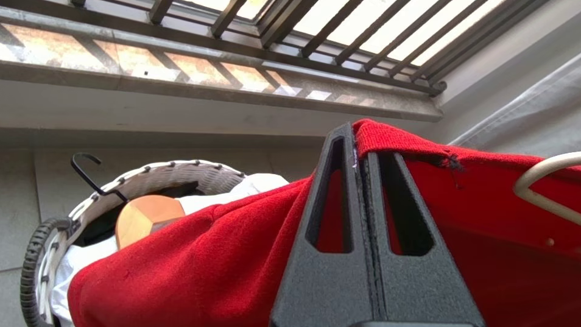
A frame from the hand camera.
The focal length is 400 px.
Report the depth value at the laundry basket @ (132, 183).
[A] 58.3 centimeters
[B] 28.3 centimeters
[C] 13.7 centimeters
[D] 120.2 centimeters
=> [A]
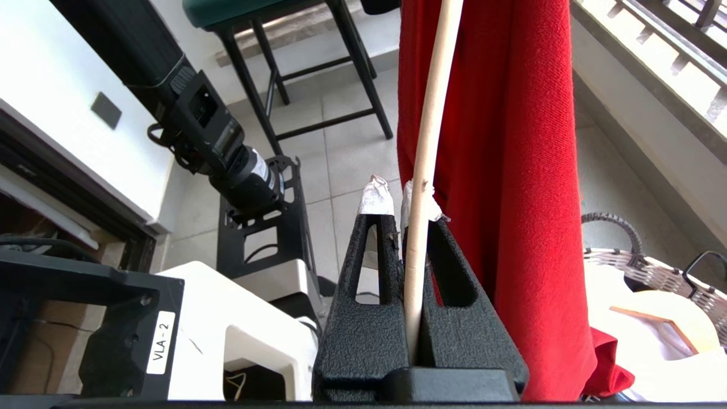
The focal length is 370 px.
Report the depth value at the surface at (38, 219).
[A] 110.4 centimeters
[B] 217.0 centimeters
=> [A]
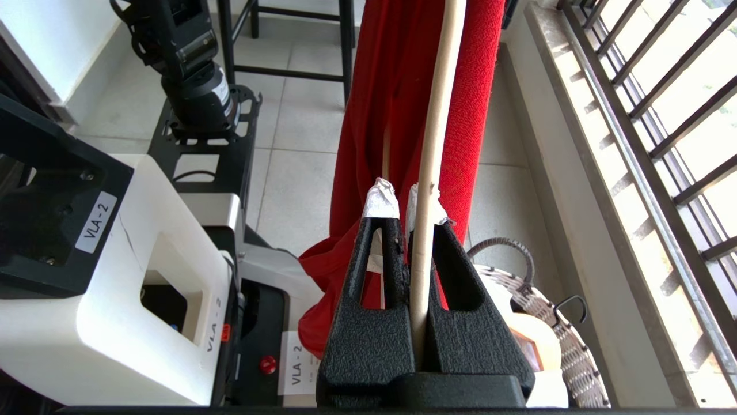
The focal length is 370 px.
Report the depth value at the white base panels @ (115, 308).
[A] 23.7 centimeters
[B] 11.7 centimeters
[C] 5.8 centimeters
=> [A]
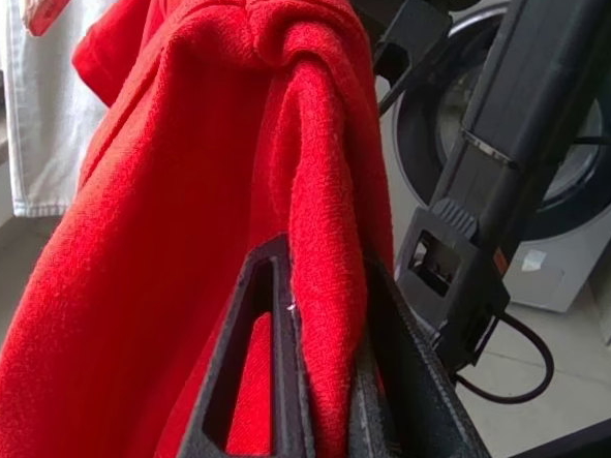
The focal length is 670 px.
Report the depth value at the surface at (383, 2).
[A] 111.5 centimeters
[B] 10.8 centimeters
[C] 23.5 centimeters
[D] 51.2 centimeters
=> [C]
